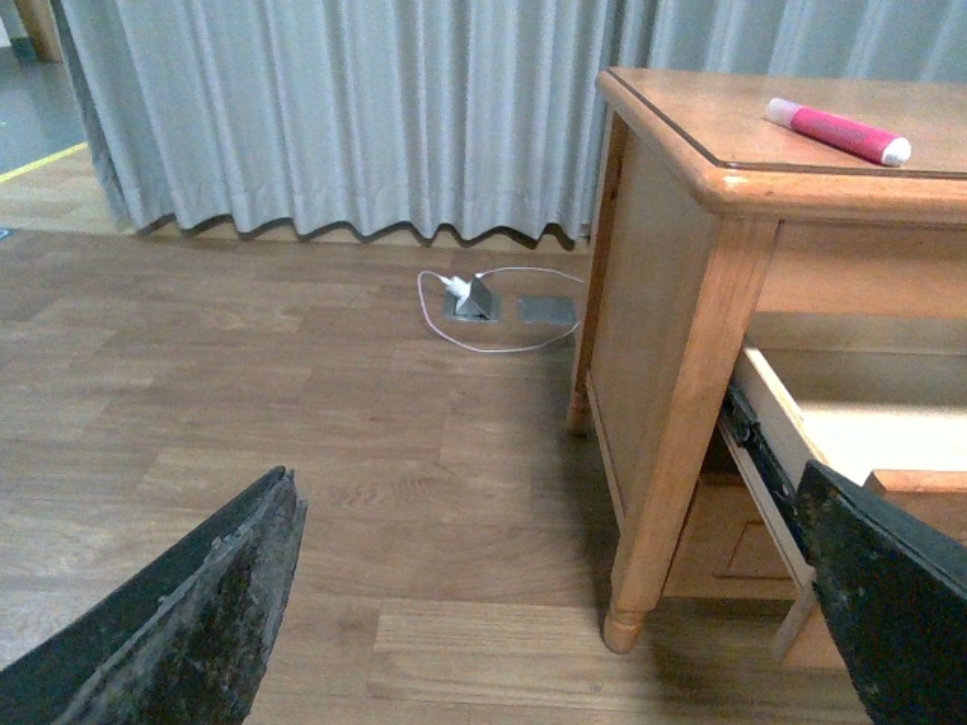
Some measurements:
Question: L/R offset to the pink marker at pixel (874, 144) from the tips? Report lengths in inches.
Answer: Right by 8.6 in.

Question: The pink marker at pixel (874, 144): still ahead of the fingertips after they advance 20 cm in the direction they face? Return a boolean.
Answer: True

